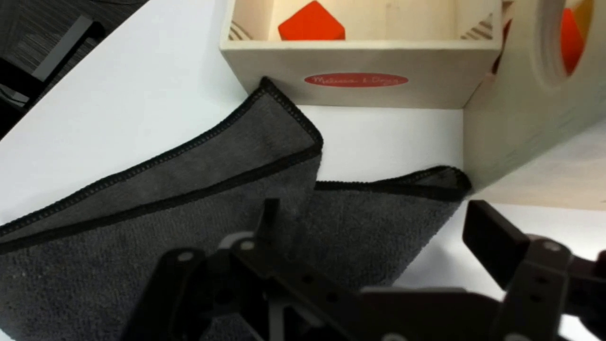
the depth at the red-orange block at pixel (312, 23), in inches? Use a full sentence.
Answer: The distance between the lens and the red-orange block at pixel (312, 23) is 7.9 inches.
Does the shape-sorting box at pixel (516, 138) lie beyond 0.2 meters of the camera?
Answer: No
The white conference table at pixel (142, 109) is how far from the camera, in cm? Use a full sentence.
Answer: The depth of the white conference table at pixel (142, 109) is 24.1 centimeters.
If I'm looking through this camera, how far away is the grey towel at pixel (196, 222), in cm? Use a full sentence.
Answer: The grey towel at pixel (196, 222) lies at roughly 19.8 centimeters from the camera.
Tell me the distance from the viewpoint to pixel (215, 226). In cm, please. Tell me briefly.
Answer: From the lens, pixel (215, 226) is about 19.7 centimeters away.
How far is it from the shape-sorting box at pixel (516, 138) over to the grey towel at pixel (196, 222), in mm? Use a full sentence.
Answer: The direct distance between the shape-sorting box at pixel (516, 138) and the grey towel at pixel (196, 222) works out to 163 millimeters.
